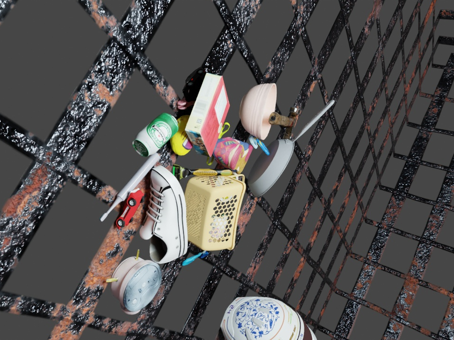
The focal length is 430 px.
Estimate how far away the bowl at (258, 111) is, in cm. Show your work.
Edge pixels: (275, 83), (260, 140)
Real span ≈ 15.7 cm
Apparent span = √((275 − 260)² + (140 − 83)²) = 59 px
Depth = focal length × real span ÷ apparent span = 430 × 15.7 ÷ 59 = 114.4 cm
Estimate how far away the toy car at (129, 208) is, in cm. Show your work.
Edge pixels: (140, 189), (116, 228)
Real span ≈ 9.6 cm
Apparent span = √((140 − 116)² + (228 − 189)²) = 46 px
Depth = focal length × real span ÷ apparent span = 430 × 9.6 ÷ 46 = 89.7 cm
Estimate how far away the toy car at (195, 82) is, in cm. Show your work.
Edge pixels: (201, 66), (187, 101)
Real span ≈ 8.3 cm
Apparent span = √((201 − 187)² + (101 − 66)²) = 38 px
Depth = focal length × real span ÷ apparent span = 430 × 8.3 ÷ 38 = 93.9 cm
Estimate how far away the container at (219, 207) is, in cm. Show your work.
Edge pixels: (215, 175), (215, 250)
Real span ≈ 19.3 cm
Apparent span = 250 − 175 = 75 px
Depth = focal length × real span ÷ apparent span = 430 × 19.3 ÷ 75 = 110.7 cm
